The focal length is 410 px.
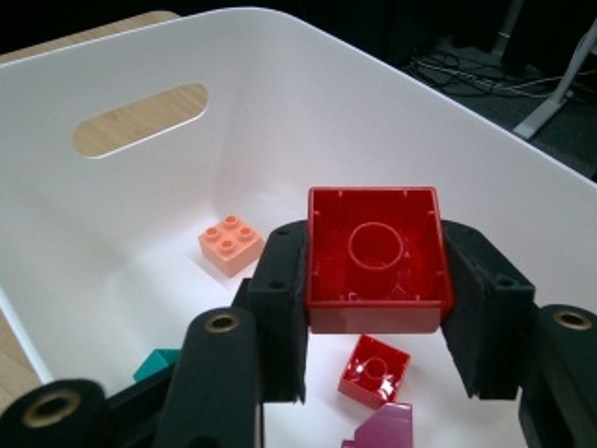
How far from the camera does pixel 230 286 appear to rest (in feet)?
0.926

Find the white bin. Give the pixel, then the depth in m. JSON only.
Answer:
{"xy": [519, 159], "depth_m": 0.168}

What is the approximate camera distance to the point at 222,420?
1.99 inches

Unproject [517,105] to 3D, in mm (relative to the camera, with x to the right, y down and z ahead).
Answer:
(914, -495, 1604)

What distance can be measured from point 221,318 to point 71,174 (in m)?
0.198

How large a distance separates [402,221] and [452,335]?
0.035 metres

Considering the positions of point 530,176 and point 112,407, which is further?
point 530,176

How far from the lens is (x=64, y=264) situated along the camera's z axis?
0.794 ft

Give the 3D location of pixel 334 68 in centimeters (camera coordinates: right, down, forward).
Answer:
(2.1, -8.7, 22.6)

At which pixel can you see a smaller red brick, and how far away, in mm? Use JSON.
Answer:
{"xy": [372, 368], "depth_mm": 227}

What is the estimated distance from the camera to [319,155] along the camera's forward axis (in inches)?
10.77

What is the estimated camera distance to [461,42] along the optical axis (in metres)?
1.877

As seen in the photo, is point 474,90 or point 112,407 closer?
point 112,407

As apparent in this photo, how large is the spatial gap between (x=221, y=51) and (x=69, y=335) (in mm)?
173

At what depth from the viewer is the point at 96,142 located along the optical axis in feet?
1.261

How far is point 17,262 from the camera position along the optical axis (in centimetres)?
16.7

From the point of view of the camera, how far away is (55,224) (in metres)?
0.233

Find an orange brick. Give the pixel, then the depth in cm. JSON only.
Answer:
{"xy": [230, 245], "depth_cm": 27.9}

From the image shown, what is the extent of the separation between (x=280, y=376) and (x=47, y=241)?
0.199 metres

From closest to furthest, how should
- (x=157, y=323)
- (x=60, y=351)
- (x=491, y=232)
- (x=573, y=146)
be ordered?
(x=60, y=351) < (x=491, y=232) < (x=157, y=323) < (x=573, y=146)
